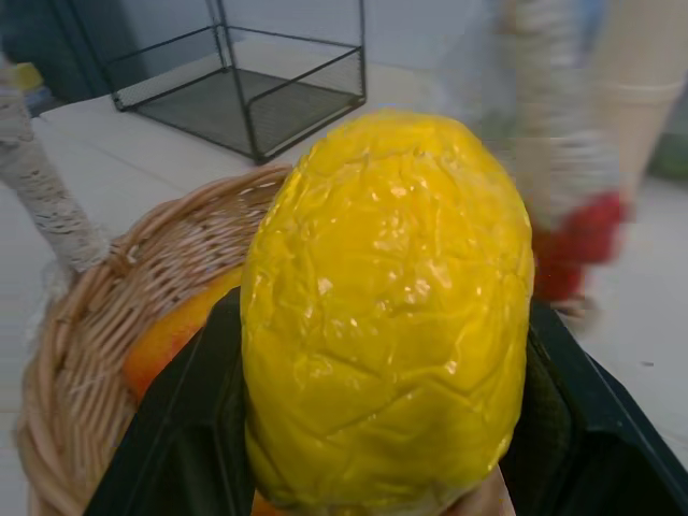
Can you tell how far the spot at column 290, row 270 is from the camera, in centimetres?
~6.1 cm.
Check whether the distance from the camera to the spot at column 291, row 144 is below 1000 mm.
Yes.
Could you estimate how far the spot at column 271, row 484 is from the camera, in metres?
~0.062 m.
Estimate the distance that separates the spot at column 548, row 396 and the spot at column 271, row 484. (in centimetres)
~4.2 cm.
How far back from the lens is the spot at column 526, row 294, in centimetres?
~6.6 cm.
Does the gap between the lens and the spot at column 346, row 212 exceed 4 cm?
Yes.
